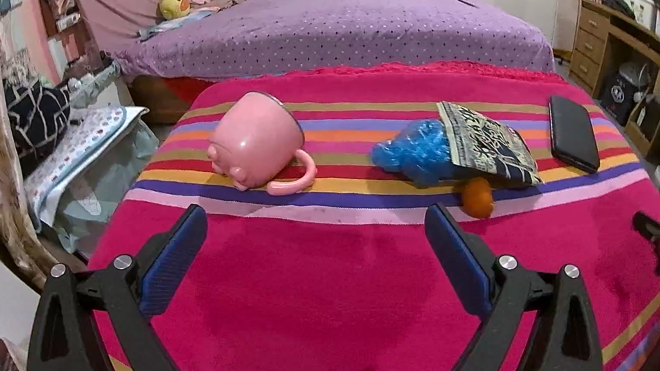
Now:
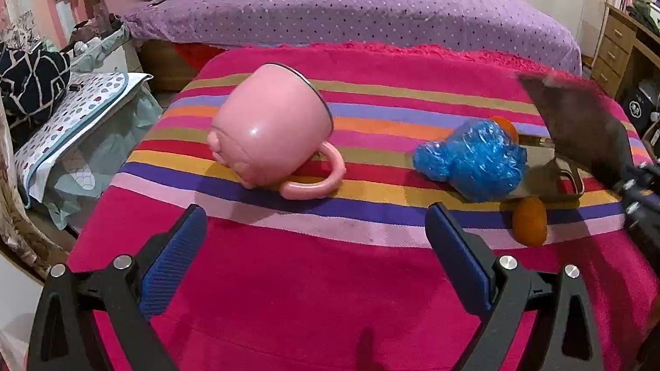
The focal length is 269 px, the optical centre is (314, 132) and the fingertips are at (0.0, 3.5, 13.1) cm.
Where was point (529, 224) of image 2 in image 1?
[477, 201]
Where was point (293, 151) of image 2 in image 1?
[275, 158]
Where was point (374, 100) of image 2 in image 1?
[338, 115]
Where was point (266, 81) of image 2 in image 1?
[250, 106]
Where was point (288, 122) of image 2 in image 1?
[269, 136]
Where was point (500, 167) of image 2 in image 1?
[438, 154]
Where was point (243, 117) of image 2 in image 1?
[234, 133]
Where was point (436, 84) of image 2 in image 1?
[393, 96]
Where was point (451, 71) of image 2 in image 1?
[406, 83]
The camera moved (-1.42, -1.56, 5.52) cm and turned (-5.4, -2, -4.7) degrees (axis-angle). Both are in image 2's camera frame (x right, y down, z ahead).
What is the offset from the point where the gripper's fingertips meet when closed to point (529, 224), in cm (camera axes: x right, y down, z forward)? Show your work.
Same point in image 1: (477, 201)
Lens distortion: too large to triangulate
Depth by eye ~ 13.1 cm
Right of the camera ~ 14.8 cm
Down from the camera ~ 6.4 cm
Offset = (right, down, depth) - fingertips = (14.8, 6.4, 13.1) - (0.0, 3.5, 13.1) = (14.8, 2.9, 0.0) cm
If I closed now, would that point be between the fingertips? no
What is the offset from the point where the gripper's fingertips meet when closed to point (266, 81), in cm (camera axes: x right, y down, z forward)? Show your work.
Same point in image 1: (250, 106)
Lens distortion: small
Without the rotation = (250, 106) rotated by (5.4, 2, 4.7) degrees = (262, 76)
Shift in y = 76 - 81 = -5 px, too small to triangulate
Depth by eye ~ 17.7 cm
Right of the camera = (x - centre x) * depth / focal length = (266 - 314) * 17.7 / 269 = -3.2 cm
Down from the camera = (y - centre y) * depth / focal length = (81 - 132) * 17.7 / 269 = -3.4 cm
Offset = (right, down, depth) - fingertips = (-3.2, -3.4, 17.7) - (0.0, 3.5, 13.1) = (-3.2, -6.9, 4.6) cm
If I closed now, would that point be between the fingertips? no
